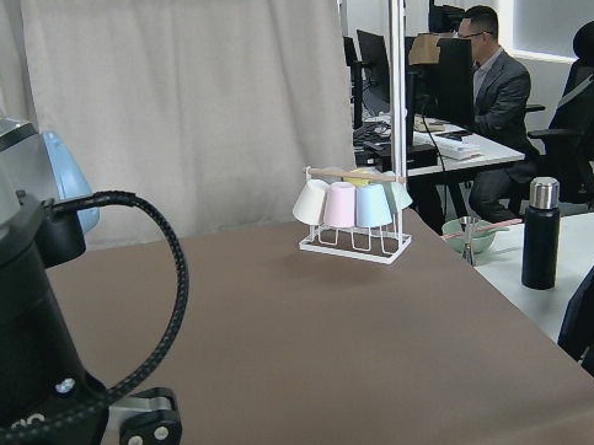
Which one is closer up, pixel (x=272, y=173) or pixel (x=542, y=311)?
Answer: pixel (x=542, y=311)
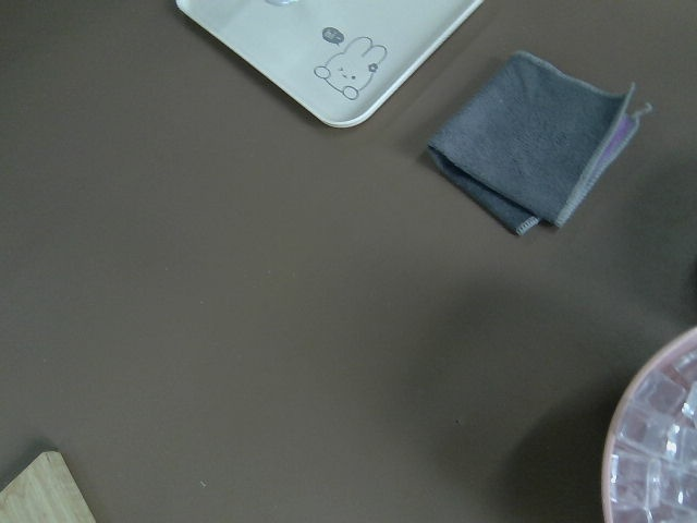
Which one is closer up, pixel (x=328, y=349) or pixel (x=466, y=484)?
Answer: pixel (x=466, y=484)
